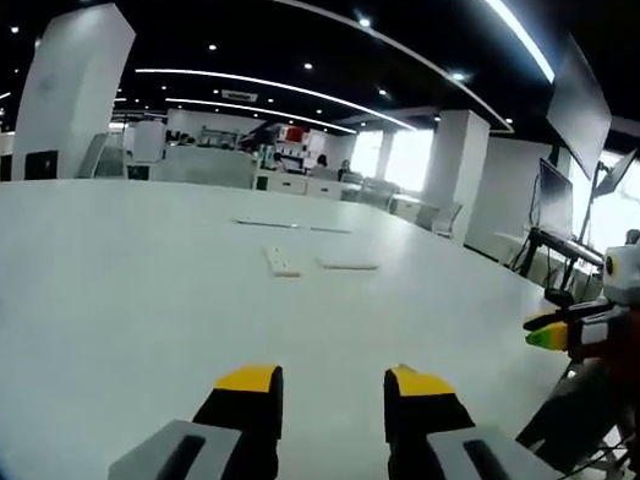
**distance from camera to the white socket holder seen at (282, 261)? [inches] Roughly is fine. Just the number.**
15

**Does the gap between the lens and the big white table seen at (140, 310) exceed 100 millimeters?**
Yes

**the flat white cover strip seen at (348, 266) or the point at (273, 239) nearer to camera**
flat white cover strip seen at (348, 266)

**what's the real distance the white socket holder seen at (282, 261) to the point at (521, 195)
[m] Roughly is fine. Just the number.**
4.95

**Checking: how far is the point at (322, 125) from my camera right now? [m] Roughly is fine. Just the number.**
5.66

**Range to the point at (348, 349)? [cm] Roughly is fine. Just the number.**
21

